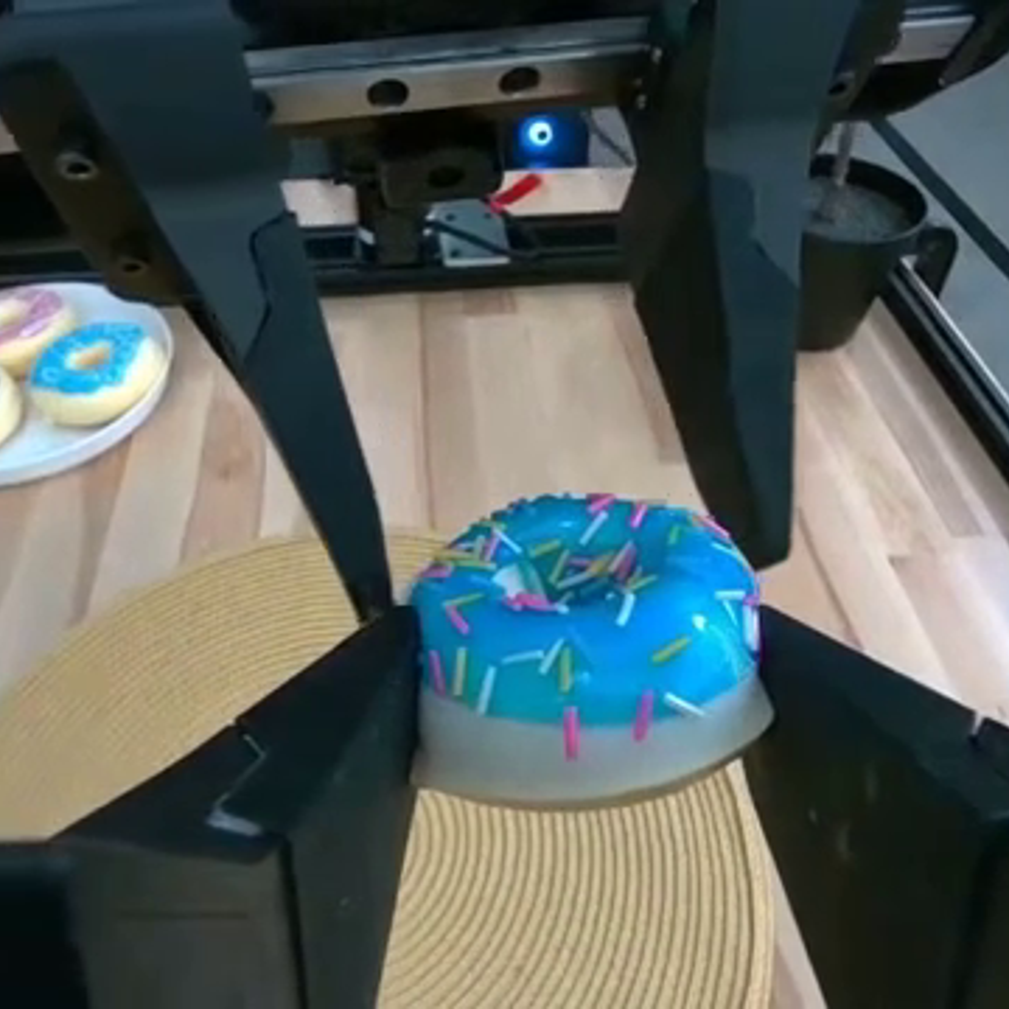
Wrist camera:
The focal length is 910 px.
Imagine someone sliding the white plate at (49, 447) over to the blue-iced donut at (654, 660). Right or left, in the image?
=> Right.
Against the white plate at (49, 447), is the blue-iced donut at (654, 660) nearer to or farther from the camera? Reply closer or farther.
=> Closer.
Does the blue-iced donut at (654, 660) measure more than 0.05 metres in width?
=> No.
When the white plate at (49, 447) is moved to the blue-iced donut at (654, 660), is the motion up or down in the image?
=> Down.
